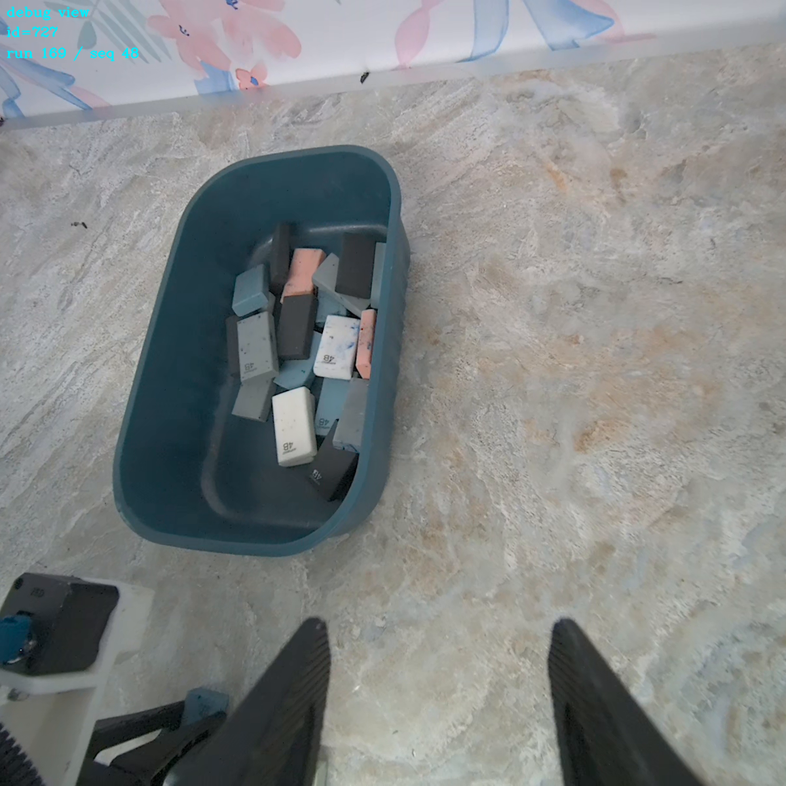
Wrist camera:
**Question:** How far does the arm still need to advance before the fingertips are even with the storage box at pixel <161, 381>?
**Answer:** 7.8 in

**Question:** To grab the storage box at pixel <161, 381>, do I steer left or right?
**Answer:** left

